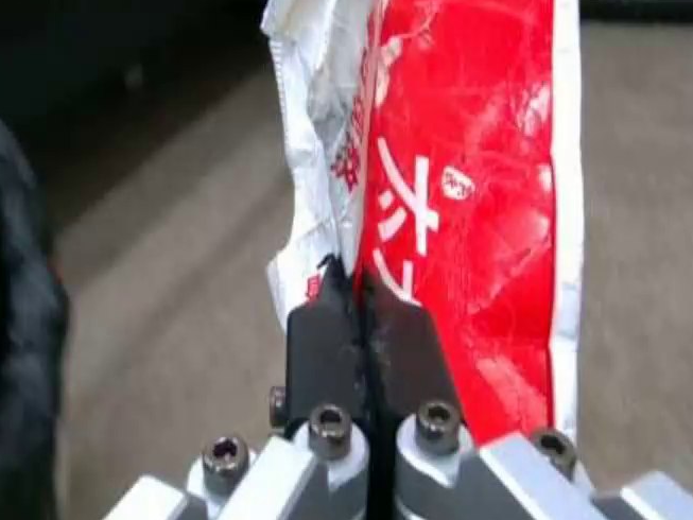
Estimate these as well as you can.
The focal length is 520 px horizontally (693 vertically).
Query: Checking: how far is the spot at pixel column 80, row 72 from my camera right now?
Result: ~71.1 cm
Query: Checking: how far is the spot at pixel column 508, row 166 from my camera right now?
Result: ~16.1 cm
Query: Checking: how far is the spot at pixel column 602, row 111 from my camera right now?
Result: ~93.0 cm
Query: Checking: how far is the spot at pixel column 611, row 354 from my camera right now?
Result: ~56.3 cm
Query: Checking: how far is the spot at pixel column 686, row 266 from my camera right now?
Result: ~64.3 cm
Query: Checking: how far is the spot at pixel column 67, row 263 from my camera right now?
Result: ~77.8 cm
